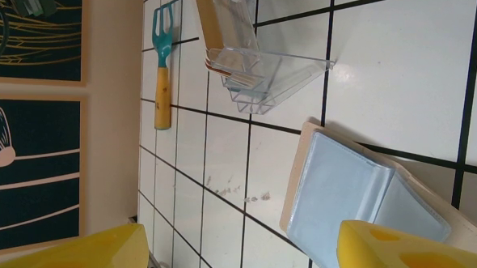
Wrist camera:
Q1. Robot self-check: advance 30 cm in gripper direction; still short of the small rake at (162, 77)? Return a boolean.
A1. True

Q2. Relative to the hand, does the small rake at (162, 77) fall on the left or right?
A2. left

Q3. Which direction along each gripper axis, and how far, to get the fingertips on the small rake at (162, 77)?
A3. 11.9 cm left, 9.4 cm down, 42.1 cm forward

